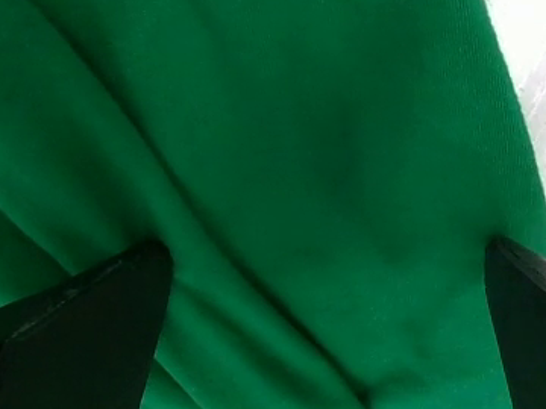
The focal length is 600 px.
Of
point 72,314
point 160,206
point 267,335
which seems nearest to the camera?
point 72,314

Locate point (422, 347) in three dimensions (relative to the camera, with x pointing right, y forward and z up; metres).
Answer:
(0.041, 0.159, -0.039)

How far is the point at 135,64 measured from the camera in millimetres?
119

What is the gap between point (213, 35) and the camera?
11.7cm

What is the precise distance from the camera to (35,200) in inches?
4.93

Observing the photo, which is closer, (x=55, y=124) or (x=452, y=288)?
(x=55, y=124)

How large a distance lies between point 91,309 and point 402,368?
3.51 inches

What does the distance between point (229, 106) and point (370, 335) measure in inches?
2.88

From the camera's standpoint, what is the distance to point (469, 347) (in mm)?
159

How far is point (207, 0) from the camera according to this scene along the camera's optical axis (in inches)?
4.45

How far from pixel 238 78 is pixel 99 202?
0.039 metres

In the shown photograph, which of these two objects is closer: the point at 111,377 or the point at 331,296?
the point at 111,377

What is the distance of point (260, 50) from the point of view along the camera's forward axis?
118 mm

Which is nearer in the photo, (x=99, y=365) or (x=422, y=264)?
(x=99, y=365)

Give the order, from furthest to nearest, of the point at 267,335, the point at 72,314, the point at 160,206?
the point at 267,335
the point at 160,206
the point at 72,314

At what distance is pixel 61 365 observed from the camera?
0.339ft

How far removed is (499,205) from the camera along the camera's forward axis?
134 mm

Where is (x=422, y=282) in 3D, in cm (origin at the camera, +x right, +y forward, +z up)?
(3.8, 14.7, -2.0)

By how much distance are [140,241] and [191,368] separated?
0.037 m

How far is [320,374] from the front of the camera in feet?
0.535

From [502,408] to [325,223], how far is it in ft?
0.286

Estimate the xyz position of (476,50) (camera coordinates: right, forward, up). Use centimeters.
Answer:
(4.1, 11.4, 3.1)
